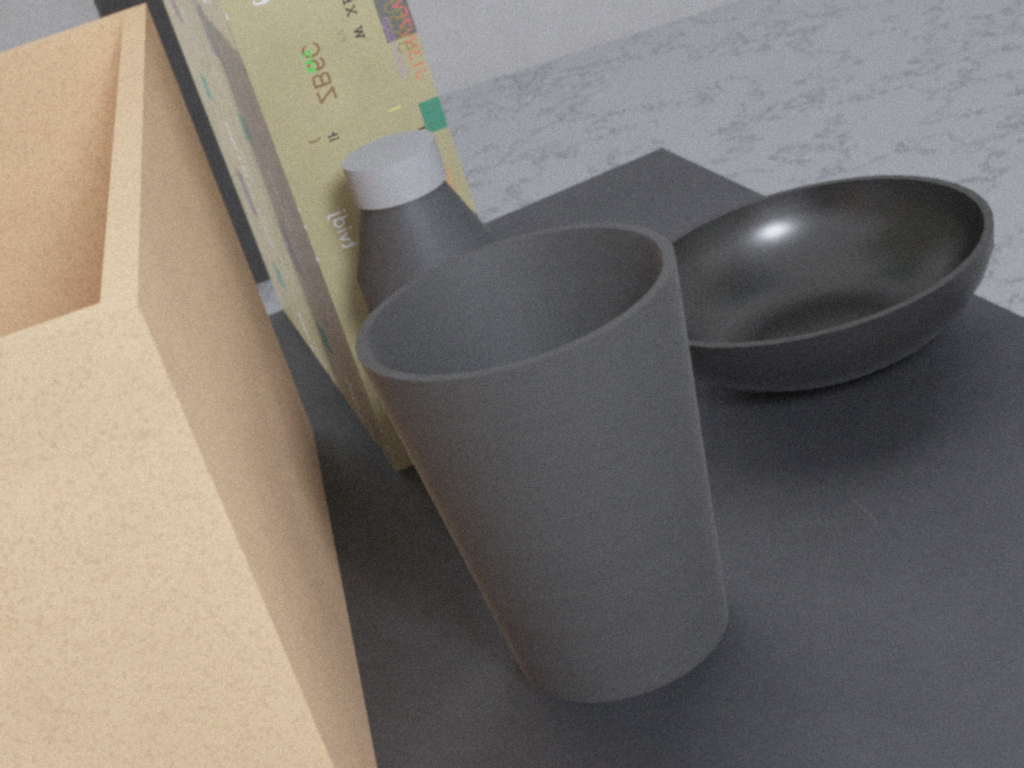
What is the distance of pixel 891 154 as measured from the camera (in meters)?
3.057

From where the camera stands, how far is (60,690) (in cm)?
38.4

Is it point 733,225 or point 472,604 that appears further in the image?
point 733,225

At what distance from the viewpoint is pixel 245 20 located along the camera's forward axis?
577mm

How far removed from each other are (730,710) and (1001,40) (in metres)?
3.119

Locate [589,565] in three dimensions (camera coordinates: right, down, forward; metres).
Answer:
(0.019, 0.046, 0.465)

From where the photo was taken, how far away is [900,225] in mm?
657

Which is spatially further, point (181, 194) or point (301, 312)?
point (301, 312)

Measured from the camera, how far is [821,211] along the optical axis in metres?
0.673

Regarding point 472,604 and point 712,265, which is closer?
point 472,604

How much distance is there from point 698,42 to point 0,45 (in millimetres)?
1517

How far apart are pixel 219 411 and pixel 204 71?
12.68 inches

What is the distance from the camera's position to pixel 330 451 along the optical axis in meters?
0.677

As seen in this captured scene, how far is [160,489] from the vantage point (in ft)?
1.217

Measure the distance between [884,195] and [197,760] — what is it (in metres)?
0.364

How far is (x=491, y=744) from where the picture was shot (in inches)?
19.22

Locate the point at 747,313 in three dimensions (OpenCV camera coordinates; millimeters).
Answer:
(84, -25, 662)
